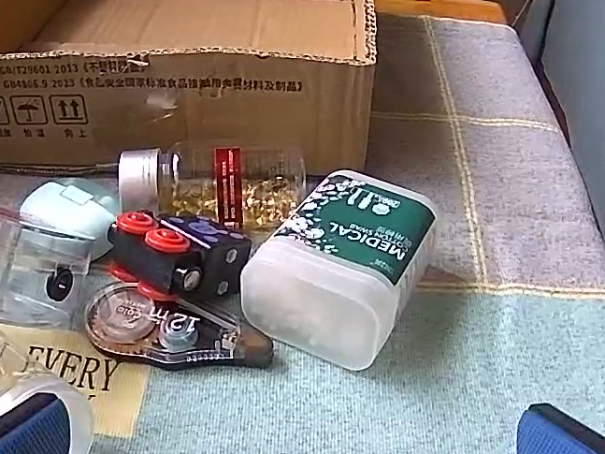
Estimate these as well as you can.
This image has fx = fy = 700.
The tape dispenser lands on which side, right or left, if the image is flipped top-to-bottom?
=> left
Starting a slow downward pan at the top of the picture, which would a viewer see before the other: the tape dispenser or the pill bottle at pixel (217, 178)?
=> the pill bottle
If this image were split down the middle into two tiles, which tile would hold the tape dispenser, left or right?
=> left
